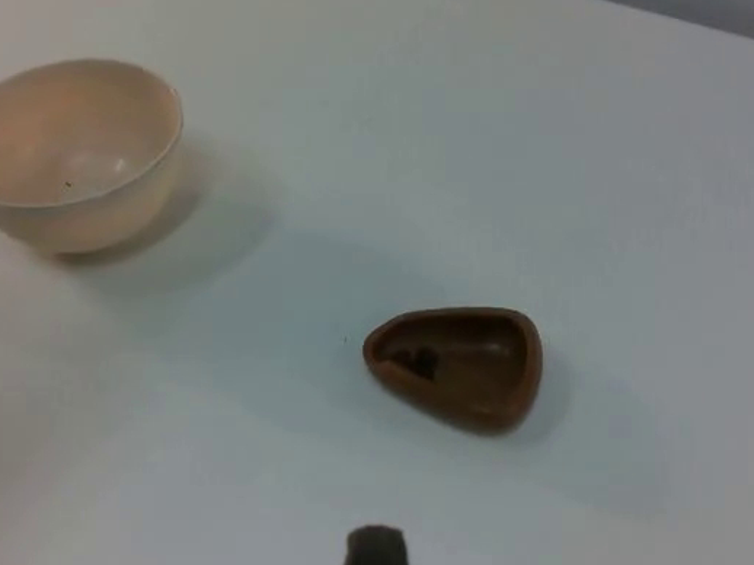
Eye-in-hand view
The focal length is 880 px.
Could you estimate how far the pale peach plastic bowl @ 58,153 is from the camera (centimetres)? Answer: roughly 60.9 centimetres
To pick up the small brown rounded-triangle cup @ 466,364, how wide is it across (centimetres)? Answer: roughly 8.8 centimetres
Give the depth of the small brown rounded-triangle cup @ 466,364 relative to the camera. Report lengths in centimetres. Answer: roughly 48.2 centimetres
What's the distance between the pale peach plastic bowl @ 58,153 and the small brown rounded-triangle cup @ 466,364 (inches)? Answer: roughly 12.6 inches
